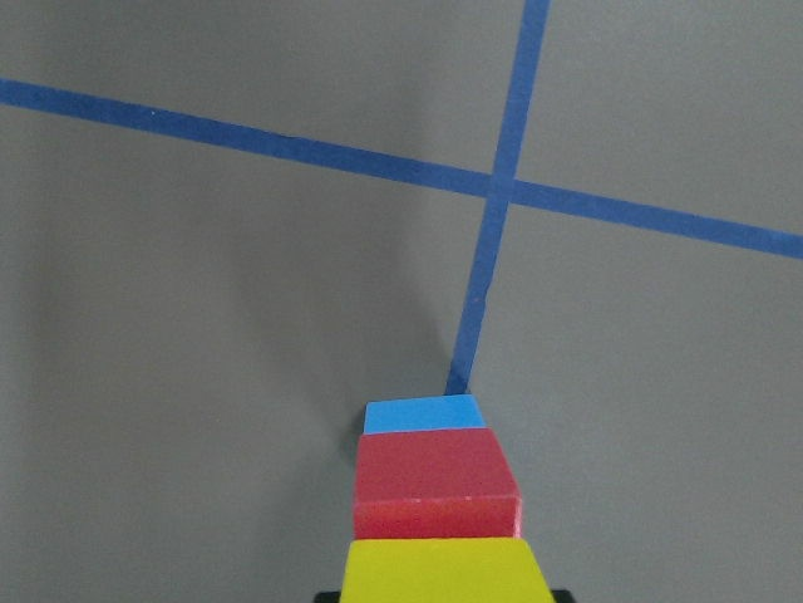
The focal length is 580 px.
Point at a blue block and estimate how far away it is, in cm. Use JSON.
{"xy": [442, 411], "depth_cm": 23.7}
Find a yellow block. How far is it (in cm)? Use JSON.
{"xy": [433, 570], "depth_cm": 14.4}
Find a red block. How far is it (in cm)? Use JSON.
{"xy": [428, 484], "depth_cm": 18.0}
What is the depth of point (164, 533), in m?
0.272
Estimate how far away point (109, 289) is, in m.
0.250
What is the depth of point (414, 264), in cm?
25.4
